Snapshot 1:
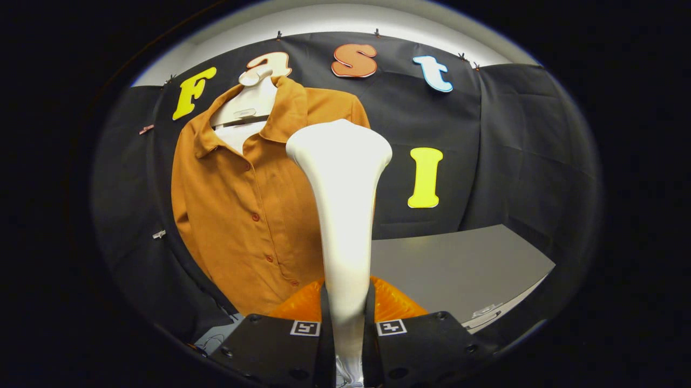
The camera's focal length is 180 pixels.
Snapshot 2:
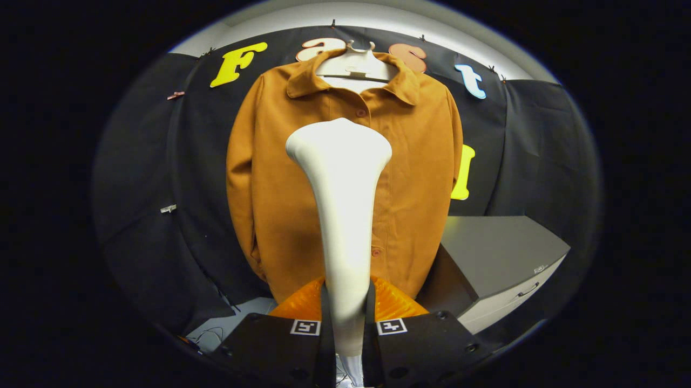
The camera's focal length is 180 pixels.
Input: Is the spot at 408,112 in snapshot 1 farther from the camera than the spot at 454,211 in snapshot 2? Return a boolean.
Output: False
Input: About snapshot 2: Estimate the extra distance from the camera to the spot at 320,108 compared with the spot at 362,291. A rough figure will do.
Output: 0.13m.
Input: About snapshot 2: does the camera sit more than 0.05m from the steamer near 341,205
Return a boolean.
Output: True
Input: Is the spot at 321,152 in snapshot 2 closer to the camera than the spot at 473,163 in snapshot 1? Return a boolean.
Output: True
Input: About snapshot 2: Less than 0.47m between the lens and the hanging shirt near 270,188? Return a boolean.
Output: True
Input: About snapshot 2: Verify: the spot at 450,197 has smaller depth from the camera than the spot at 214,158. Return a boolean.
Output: True
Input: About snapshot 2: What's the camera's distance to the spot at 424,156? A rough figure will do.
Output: 0.27m.
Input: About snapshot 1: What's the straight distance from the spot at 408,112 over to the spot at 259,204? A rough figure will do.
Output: 0.70m.
